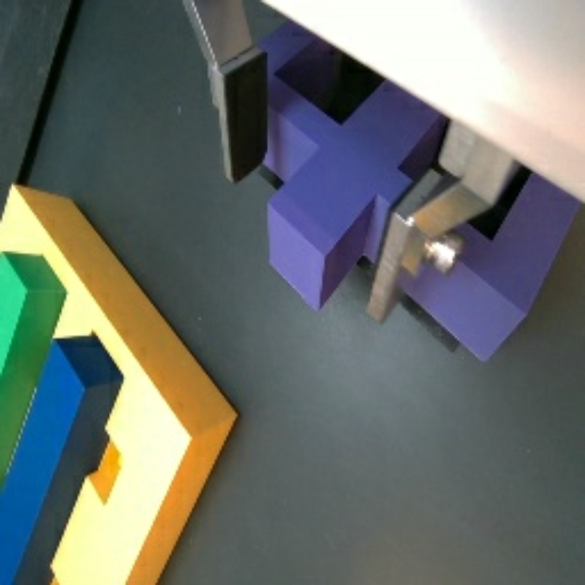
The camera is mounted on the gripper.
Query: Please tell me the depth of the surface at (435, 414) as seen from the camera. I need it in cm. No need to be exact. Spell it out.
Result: Twenty centimetres.
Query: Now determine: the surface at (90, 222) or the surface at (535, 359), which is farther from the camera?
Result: The surface at (90, 222).
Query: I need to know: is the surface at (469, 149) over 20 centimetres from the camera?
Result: Nope.
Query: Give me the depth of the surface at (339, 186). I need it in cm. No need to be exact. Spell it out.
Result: Fifteen centimetres.
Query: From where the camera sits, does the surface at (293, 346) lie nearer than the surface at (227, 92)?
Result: Nope.
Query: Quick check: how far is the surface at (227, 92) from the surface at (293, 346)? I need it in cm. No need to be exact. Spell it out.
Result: Thirteen centimetres.
